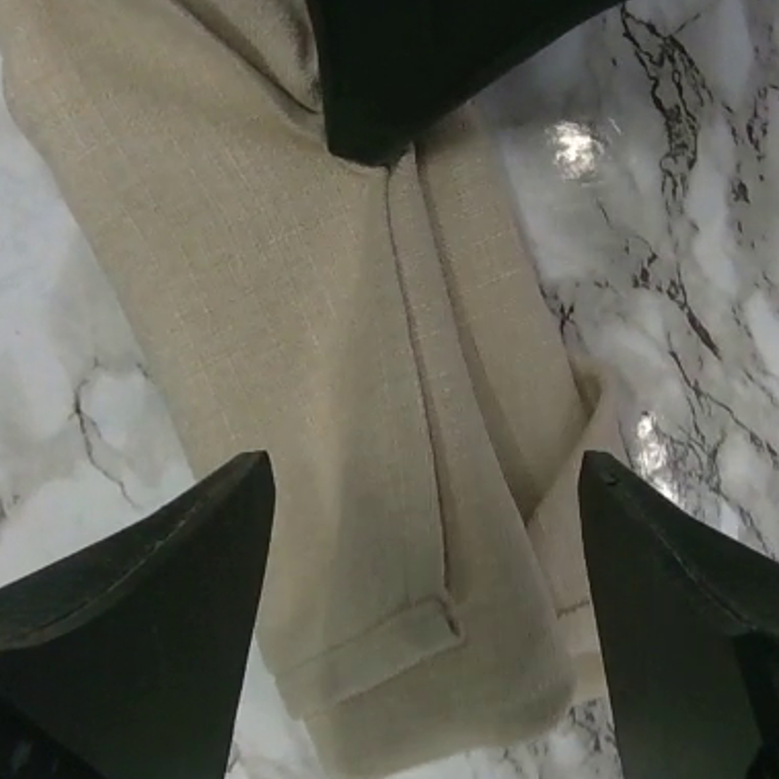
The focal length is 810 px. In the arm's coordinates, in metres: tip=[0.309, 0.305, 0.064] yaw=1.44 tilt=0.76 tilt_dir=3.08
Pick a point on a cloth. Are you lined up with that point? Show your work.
Cloth: at (338, 319)
Spot straight below the gripper: (433, 448)
Offset right in the image ≈ -0.022 m
Offset up in the image ≈ 0.026 m
Image right, in the arm's axes = (cos(yaw), sin(yaw)) = (cos(1.44), sin(1.44)) = (0.130, 0.991)
Image up, in the arm's axes = (-sin(yaw), cos(yaw)) = (-0.991, 0.130)
Move = offset right × image right + offset up × image up = -0.022 × (0.130, 0.991) + 0.026 × (-0.991, 0.130) = (-0.029, -0.018) m
Target = tip + move = (0.309, 0.305) + (-0.029, -0.018) = (0.280, 0.287) m
Distance to move = √((-0.029)² + (-0.018)²) = 0.034 m
Lined up (within 0.02 m)? 0.034 ≥ 0.02, so no
